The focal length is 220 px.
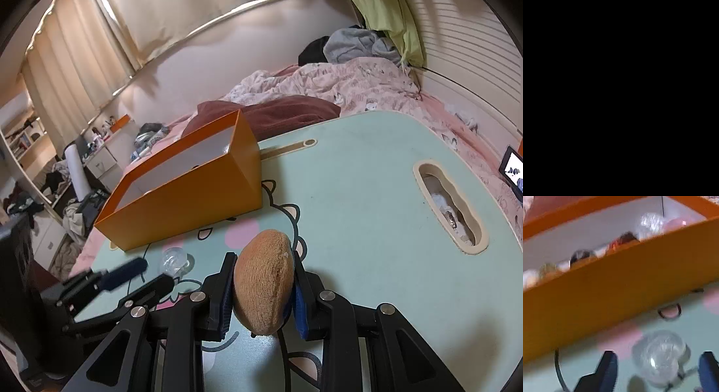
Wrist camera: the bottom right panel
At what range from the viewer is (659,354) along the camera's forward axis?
0.147 meters

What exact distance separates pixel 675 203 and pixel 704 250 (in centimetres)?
9.8

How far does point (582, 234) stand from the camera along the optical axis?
23.9 centimetres

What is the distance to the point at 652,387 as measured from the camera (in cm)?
13.1

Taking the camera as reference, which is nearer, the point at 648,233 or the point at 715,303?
the point at 715,303

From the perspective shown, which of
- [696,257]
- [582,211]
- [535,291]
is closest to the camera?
[535,291]

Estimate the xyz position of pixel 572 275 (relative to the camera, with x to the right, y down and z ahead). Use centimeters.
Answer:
(-3.0, -1.1, 13.1)

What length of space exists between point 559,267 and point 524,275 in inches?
2.32

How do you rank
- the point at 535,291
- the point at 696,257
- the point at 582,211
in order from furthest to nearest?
the point at 582,211 → the point at 696,257 → the point at 535,291

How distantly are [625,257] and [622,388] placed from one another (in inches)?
3.37

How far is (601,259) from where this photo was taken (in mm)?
131

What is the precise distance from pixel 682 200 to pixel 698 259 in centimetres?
8.9

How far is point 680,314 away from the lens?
0.170m

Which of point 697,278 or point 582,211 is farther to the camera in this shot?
point 582,211

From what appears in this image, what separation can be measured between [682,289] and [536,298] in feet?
0.369

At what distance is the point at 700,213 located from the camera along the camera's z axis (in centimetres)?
18.9

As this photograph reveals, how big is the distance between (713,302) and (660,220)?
11.9 centimetres

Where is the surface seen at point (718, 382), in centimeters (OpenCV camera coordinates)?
(4.1, 3.9, 8.2)

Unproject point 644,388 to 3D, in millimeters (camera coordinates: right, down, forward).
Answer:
(14, 61, 132)

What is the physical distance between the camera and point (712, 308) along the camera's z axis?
16.6 centimetres

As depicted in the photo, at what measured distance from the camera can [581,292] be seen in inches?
5.57

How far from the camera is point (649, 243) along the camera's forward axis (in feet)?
0.439
